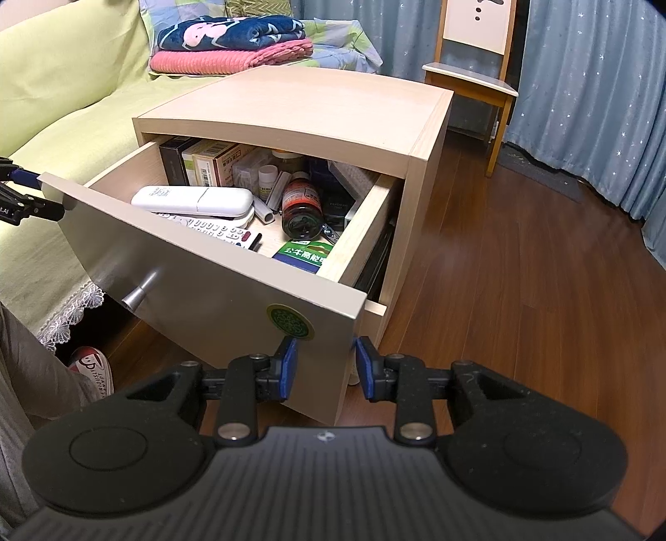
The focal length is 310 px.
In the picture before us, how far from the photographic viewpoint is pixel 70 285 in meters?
0.45

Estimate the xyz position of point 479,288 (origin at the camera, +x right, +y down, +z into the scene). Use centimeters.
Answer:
(41.8, 5.9, 77.0)

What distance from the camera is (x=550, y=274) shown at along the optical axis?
80.4cm

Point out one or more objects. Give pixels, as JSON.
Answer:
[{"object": "curtain", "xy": [582, 104]}]

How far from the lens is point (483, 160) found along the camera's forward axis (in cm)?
132.4

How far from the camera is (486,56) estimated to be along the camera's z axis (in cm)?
114.7

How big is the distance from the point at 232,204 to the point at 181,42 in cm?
92.5

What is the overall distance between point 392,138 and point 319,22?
1.54 metres

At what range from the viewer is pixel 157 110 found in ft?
1.15

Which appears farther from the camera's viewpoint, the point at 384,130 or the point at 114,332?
the point at 114,332

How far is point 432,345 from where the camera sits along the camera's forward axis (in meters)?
0.65

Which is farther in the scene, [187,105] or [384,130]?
[187,105]

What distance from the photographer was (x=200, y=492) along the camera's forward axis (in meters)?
0.04

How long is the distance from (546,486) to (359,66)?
1.61 meters

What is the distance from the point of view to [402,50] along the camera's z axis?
1.31 metres

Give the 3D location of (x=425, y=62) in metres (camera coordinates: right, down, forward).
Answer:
(0.526, -1.065, 1.315)

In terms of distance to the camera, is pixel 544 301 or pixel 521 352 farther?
pixel 544 301

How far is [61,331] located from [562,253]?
4.707ft
